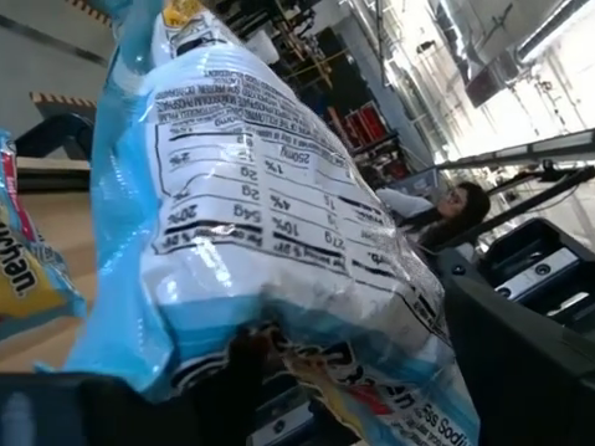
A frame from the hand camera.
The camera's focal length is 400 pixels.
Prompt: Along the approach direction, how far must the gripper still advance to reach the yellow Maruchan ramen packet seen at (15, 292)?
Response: Approximately 0.119 m.

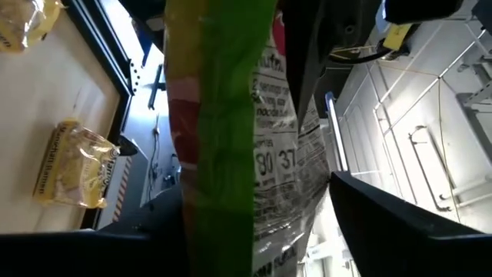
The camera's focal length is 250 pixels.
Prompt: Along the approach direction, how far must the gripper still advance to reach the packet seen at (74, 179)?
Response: Approximately 0.210 m.

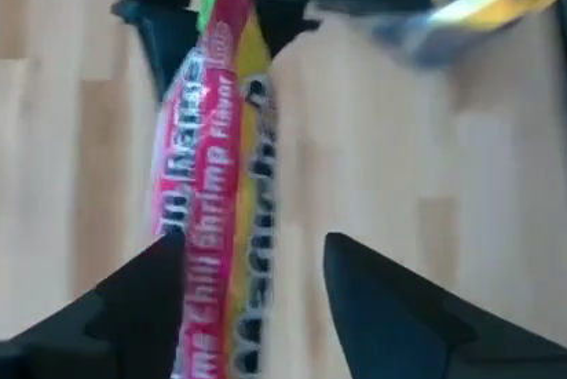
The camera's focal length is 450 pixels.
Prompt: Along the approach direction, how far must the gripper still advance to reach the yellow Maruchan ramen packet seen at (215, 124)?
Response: Approximately 0.020 m.

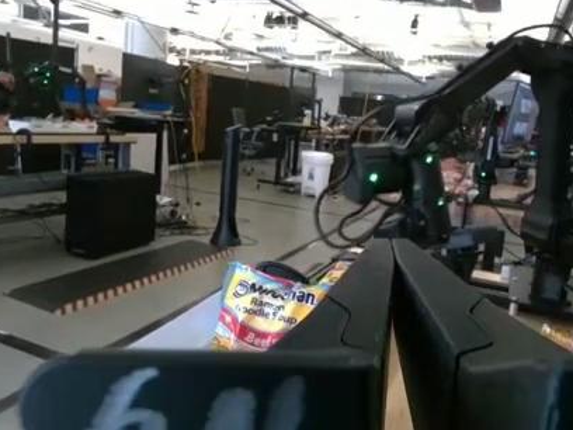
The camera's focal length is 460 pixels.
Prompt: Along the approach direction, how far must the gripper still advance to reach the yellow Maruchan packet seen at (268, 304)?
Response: Approximately 0.291 m.

